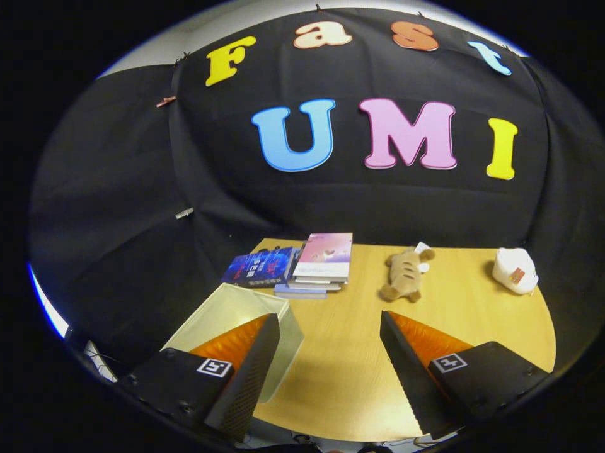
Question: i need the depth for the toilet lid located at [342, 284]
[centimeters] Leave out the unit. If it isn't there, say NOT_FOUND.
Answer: NOT_FOUND

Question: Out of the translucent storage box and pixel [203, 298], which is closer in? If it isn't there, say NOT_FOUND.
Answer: translucent storage box

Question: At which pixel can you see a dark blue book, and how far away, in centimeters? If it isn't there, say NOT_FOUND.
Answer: [259, 267], 69.4 centimeters

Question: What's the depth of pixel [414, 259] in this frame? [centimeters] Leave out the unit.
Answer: 56.8

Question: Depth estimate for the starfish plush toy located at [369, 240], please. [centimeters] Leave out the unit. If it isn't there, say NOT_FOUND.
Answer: NOT_FOUND

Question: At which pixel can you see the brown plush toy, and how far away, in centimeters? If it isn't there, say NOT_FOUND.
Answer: [404, 274], 51.8 centimeters

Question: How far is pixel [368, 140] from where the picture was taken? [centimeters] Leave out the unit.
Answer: 65.2

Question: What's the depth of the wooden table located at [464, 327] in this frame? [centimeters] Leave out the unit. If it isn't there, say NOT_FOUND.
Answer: 33.8

